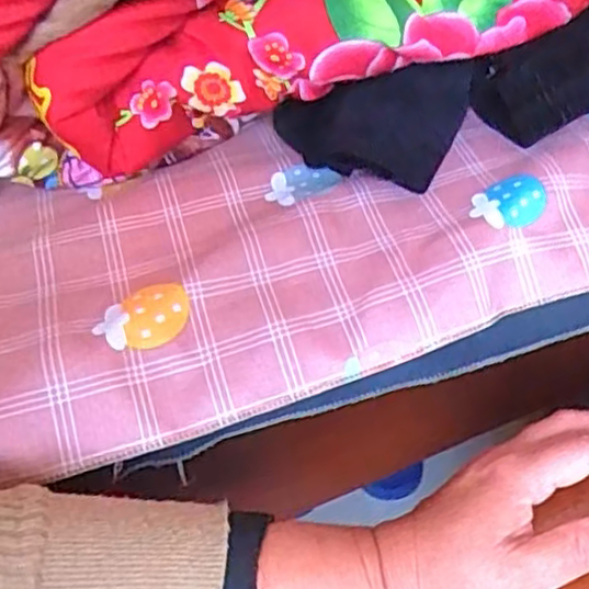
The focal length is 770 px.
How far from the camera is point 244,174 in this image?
49.4cm

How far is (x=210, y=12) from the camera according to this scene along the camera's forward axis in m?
0.440

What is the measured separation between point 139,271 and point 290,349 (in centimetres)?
10.2

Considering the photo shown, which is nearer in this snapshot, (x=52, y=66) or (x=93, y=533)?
(x=93, y=533)

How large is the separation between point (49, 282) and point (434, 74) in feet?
0.881

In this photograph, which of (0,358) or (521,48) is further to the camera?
(521,48)

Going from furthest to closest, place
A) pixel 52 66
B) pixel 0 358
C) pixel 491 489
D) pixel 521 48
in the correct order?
1. pixel 521 48
2. pixel 52 66
3. pixel 0 358
4. pixel 491 489

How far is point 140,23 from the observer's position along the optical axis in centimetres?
43.1

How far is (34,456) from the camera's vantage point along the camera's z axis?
1.280 ft

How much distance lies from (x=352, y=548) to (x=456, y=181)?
236mm

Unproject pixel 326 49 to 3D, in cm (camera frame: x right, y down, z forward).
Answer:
(1.8, -14.2, 43.6)

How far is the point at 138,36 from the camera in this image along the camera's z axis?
0.436 metres

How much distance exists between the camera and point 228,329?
0.422 meters

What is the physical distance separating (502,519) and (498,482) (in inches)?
0.65

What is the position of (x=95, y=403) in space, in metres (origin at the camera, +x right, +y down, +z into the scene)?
(-0.098, 0.053, 0.401)

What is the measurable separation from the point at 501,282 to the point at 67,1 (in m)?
0.285

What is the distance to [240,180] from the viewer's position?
1.615 ft

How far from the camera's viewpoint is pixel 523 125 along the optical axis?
18.55 inches

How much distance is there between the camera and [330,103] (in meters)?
0.486

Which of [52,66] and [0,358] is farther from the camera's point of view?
[52,66]

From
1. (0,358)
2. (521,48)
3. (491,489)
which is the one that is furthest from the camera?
(521,48)

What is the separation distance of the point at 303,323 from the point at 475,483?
5.06 inches

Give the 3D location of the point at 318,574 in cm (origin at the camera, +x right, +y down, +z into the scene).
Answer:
(1.1, 11.9, 34.2)
